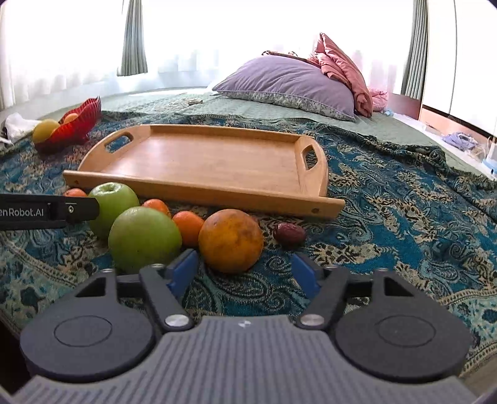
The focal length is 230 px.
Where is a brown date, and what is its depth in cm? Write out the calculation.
Location: (288, 233)
Edges: (273, 230), (304, 241)
Span in the image = sqrt((304 - 273)^2 + (241 - 230)^2) = 33 px
Actual span: about 3.0 cm
Depth = focal length * actual span / span in the image = 230 * 3.0 / 33 = 20.9 cm
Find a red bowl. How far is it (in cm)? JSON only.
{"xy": [74, 125], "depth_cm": 38.4}
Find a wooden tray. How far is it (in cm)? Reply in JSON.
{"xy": [211, 164], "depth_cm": 33.5}
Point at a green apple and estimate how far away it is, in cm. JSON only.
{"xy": [113, 208], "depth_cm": 17.7}
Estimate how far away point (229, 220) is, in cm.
17.2
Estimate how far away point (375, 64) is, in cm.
129.0
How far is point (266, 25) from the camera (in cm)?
130.2
